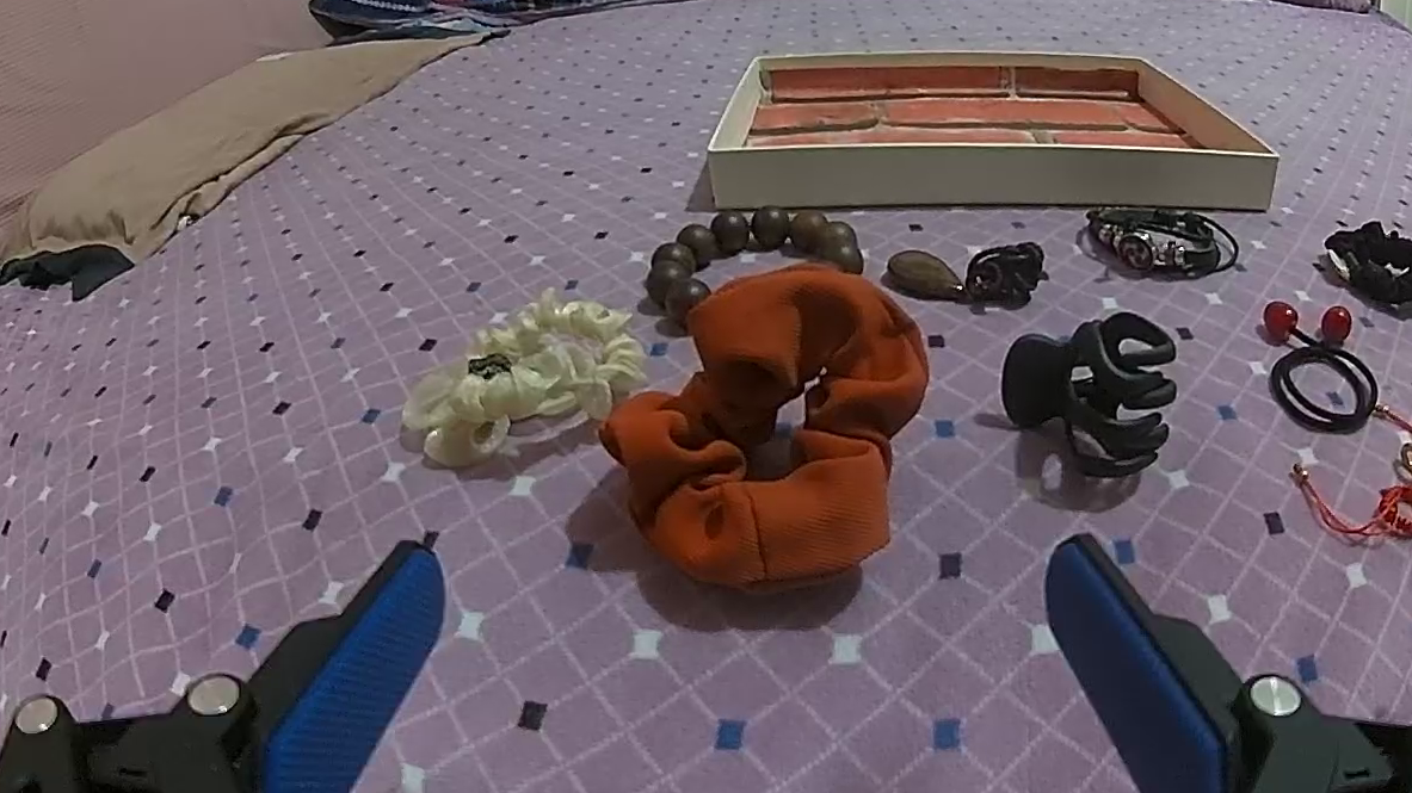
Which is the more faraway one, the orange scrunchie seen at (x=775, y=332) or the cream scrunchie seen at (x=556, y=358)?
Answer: the cream scrunchie
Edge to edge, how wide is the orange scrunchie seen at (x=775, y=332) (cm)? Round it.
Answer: 6 cm
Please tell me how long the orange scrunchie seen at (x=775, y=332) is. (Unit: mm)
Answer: 92 mm
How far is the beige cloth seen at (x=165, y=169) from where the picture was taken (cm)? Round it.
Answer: 59 cm
